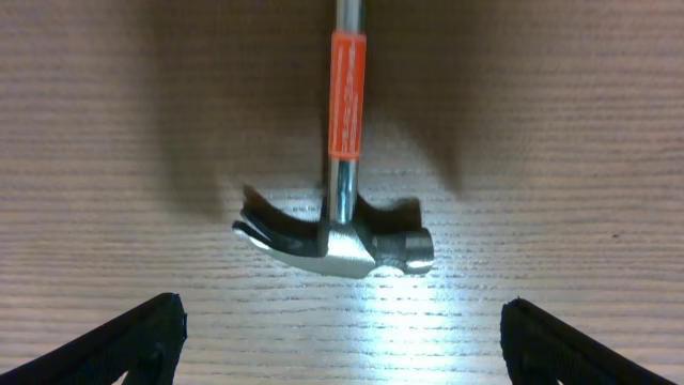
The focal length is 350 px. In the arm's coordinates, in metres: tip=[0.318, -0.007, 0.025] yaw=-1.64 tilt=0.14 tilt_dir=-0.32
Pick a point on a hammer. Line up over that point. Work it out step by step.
Hammer: at (340, 246)
Where the gripper would land: (339, 271)
Error right in the image: about -0.001 m
Error up in the image: about 0.010 m
Image right, in the arm's axes = (cos(yaw), sin(yaw)) = (cos(-1.64), sin(-1.64)) = (-0.069, -0.998)
Image up, in the arm's axes = (-sin(yaw), cos(yaw)) = (0.998, -0.069)
Move = error right * image right + error up * image up = -0.001 * (-0.069, -0.998) + 0.010 * (0.998, -0.069) = (0.010, 0.000) m
New position = tip + move = (0.318, -0.007) + (0.010, 0.000) = (0.328, -0.007) m
Distance to move = sqrt(0.010^2 + 0.000^2) = 0.010 m
Lined up already (within 0.02 m)? 0.010 < 0.02, so yes
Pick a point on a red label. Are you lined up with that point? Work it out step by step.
Red label: at (347, 71)
Where the gripper would land: (339, 271)
Error right in the image: about 0.002 m
Error up in the image: about 0.063 m
Image right, in the arm's axes = (cos(yaw), sin(yaw)) = (cos(-1.64), sin(-1.64)) = (-0.069, -0.998)
Image up, in the arm's axes = (-sin(yaw), cos(yaw)) = (0.998, -0.069)
Move = error right * image right + error up * image up = 0.002 * (-0.069, -0.998) + 0.063 * (0.998, -0.069) = (0.063, -0.006) m
New position = tip + move = (0.318, -0.007) + (0.063, -0.006) = (0.381, -0.013) m
Distance to move = sqrt(0.063^2 + (-0.006)^2) = 0.063 m
Lined up (within 0.02 m)? 0.063 >= 0.02, so no
